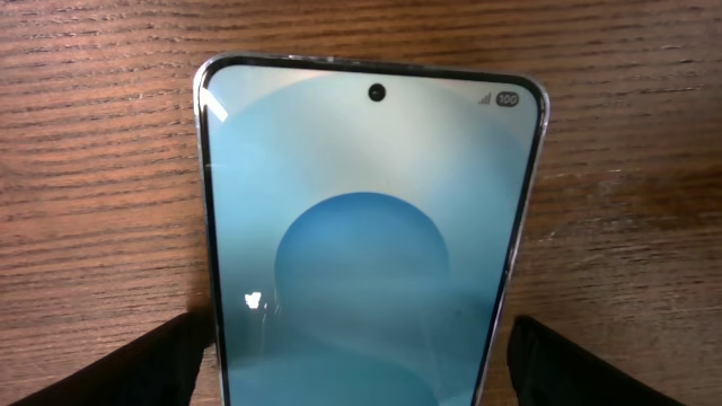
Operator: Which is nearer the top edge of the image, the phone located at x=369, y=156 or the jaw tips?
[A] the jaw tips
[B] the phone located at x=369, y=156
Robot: [B]
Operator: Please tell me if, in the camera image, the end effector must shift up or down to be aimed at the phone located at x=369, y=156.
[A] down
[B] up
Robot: [B]
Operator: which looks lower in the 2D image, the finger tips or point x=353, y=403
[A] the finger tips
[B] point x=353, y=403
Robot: [B]
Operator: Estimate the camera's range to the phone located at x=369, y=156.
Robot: 3 inches
